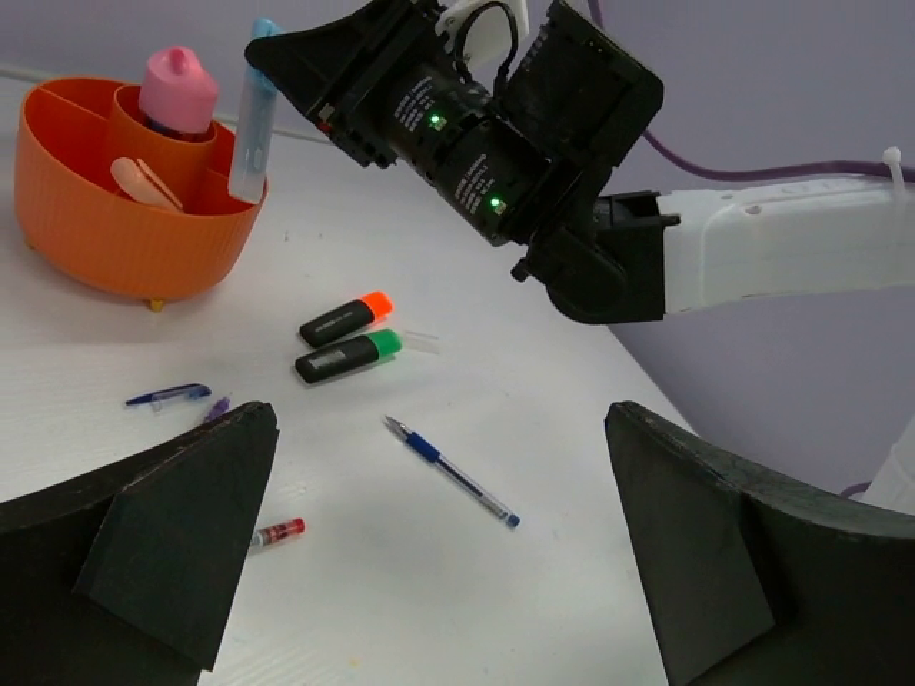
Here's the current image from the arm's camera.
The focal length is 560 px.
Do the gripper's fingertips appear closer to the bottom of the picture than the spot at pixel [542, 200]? Yes
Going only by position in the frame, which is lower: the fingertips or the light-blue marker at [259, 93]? The fingertips
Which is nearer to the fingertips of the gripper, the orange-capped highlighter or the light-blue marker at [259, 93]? The light-blue marker
